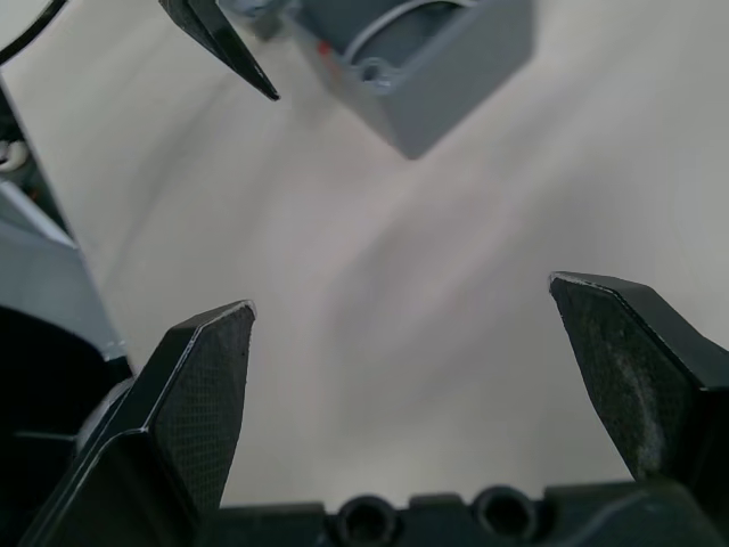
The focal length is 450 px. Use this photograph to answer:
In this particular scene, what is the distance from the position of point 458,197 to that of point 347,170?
52 mm

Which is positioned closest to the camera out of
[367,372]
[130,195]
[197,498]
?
[197,498]

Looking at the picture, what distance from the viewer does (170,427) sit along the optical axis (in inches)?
2.50

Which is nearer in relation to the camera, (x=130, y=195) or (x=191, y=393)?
(x=191, y=393)

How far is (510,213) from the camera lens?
0.168 meters

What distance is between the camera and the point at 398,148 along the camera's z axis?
0.621 ft

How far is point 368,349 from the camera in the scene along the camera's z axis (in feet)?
0.538

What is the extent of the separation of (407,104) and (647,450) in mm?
132

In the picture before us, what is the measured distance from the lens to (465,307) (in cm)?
15.8

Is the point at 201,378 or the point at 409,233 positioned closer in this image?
the point at 201,378

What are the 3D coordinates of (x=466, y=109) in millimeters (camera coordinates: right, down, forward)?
(42, -67, 185)

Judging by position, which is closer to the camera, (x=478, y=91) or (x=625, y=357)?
(x=625, y=357)

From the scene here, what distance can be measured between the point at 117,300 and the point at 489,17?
0.666ft

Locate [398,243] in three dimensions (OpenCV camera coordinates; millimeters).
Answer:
(13, -11, 178)

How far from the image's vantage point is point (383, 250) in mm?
179

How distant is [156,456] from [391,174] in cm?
15.3

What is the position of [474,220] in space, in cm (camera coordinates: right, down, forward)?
(4.2, -1.9, 17.2)

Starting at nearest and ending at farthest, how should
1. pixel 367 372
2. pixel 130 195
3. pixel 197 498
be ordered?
pixel 197 498 < pixel 367 372 < pixel 130 195

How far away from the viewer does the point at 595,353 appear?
85 millimetres

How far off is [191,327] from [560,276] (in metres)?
0.080

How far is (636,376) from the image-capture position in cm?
7.2

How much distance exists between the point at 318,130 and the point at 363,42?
0.047m

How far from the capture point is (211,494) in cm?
7.2
